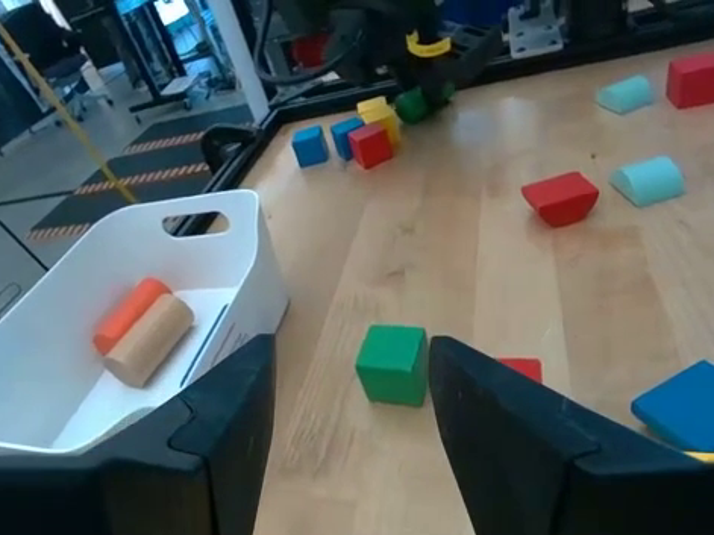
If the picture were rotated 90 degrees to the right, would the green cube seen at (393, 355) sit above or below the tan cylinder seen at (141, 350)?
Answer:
below
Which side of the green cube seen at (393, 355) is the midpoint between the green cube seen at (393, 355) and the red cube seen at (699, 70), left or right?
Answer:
right
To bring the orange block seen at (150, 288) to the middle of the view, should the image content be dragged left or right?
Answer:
right
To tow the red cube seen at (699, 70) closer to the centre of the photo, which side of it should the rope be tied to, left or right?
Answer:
left
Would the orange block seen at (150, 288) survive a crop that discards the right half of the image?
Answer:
yes
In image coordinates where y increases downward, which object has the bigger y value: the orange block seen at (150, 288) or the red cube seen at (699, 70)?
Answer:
the orange block
